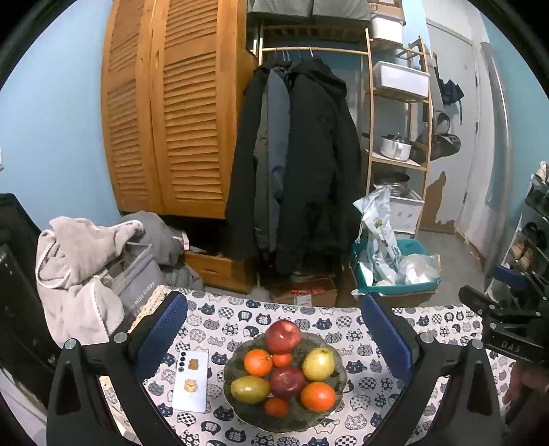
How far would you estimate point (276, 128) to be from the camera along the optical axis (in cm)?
59.8

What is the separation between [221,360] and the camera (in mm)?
417

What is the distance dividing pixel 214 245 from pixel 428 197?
1766 mm

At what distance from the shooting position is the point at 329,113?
0.586 m

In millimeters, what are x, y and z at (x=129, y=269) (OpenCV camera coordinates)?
(-394, 105, 476)

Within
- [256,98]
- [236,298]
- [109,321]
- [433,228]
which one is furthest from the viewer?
[433,228]

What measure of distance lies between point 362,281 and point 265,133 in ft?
1.888

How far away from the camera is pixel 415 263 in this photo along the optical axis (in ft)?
2.119

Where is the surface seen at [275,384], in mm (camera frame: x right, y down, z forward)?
(5, 289, 321)

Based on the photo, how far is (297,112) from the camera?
0.575m

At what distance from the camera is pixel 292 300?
850 millimetres

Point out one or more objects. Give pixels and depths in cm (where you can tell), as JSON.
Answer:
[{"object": "green mango", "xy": [249, 388], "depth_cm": 30.9}, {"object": "glass fruit bowl", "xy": [338, 377]}, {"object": "yellow-green apple", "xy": [318, 363], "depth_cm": 33.8}, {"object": "white phone", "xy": [191, 381], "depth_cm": 34.8}]

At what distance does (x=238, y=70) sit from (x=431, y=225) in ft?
6.494

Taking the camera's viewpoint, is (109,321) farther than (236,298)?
No

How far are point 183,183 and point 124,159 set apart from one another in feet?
1.288

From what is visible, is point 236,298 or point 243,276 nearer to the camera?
point 236,298

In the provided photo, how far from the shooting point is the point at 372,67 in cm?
61.4

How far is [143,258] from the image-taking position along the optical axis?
532 mm
